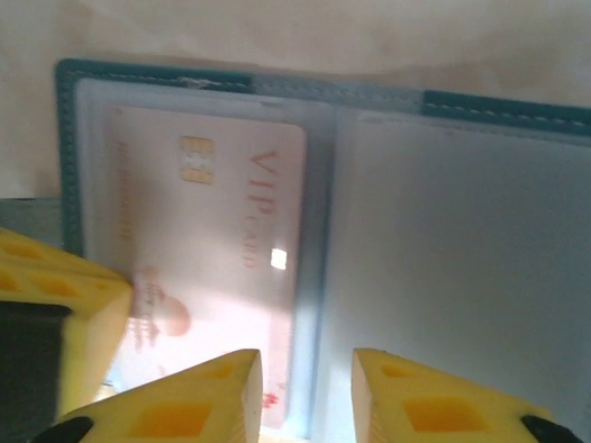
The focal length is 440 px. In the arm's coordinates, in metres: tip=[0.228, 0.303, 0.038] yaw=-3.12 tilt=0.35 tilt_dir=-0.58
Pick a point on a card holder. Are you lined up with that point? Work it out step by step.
Card holder: at (480, 237)
Spot straight below the gripper: (329, 324)
Gap right in the image ≈ 0.035 m
Gap up in the image ≈ 0.023 m
Image right, in the arm's axes = (cos(yaw), sin(yaw)) = (cos(-3.12), sin(-3.12)) = (-1.000, -0.022)
Image up, in the arm's axes = (-sin(yaw), cos(yaw)) = (0.022, -1.000)
Move = gap right * image right + gap up * image up = 0.035 * (-1.000, -0.022) + 0.023 * (0.022, -1.000) = (-0.034, -0.024) m
Goal = tip + move = (0.228, 0.303) + (-0.034, -0.024) = (0.194, 0.279) m
Length of the move = sqrt((-0.034)^2 + (-0.024)^2) = 0.042 m
Lined up (within 0.02 m)? 0.042 >= 0.02, so no
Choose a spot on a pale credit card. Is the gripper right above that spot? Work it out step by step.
Pale credit card: at (206, 187)
Spot straight below the gripper: (329, 324)
Gap right in the image ≈ -0.031 m
Gap up in the image ≈ 0.035 m
Image right, in the arm's axes = (cos(yaw), sin(yaw)) = (cos(-3.12), sin(-3.12)) = (-1.000, -0.022)
Image up, in the arm's axes = (-sin(yaw), cos(yaw)) = (0.022, -1.000)
Move = gap right * image right + gap up * image up = -0.031 * (-1.000, -0.022) + 0.035 * (0.022, -1.000) = (0.032, -0.034) m
Goal = tip + move = (0.228, 0.303) + (0.032, -0.034) = (0.260, 0.269) m
Length of the move = sqrt(0.032^2 + (-0.034)^2) = 0.047 m
Lined up (within 0.02 m)? 0.047 >= 0.02, so no
